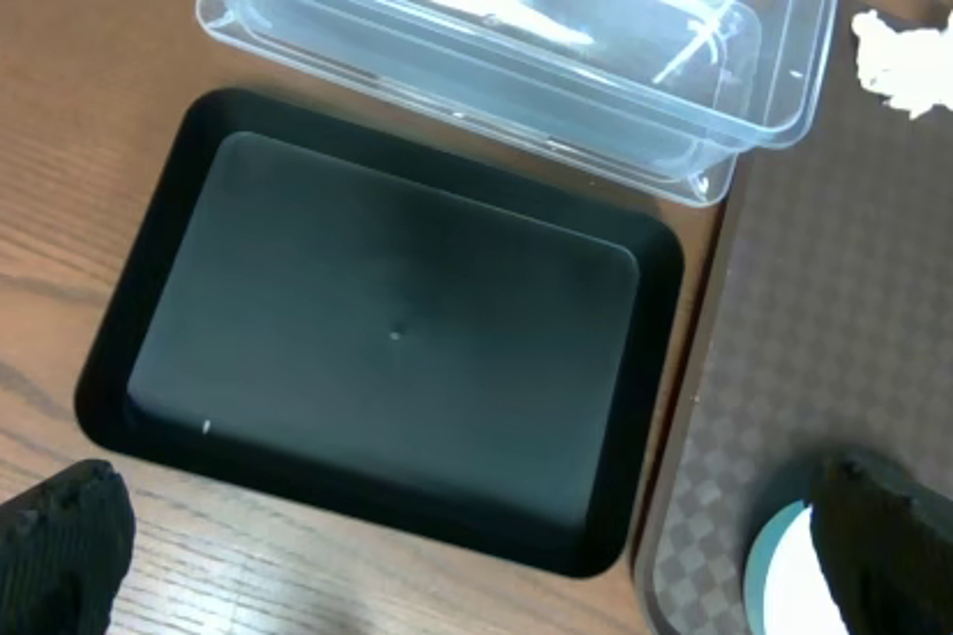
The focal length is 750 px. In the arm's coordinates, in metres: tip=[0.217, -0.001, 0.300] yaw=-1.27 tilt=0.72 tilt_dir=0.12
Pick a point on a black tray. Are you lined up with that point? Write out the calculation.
Black tray: at (384, 335)
Where the gripper would land if lowered straight down: (369, 438)
Gap right in the image ~ 0.006 m
Gap up in the image ~ 0.053 m
Image right, in the arm's axes = (cos(yaw), sin(yaw)) = (cos(-1.27), sin(-1.27)) = (0.296, -0.955)
Image up, in the arm's axes = (-sin(yaw), cos(yaw)) = (0.955, 0.296)
Move = gap right * image right + gap up * image up = 0.006 * (0.296, -0.955) + 0.053 * (0.955, 0.296) = (0.052, 0.010) m
New position = tip + move = (0.217, -0.001) + (0.052, 0.010) = (0.269, 0.009) m
Distance to move = sqrt(0.052**2 + 0.010**2) = 0.053 m
Lined up (within 0.02 m)? 0.053 >= 0.02, so no
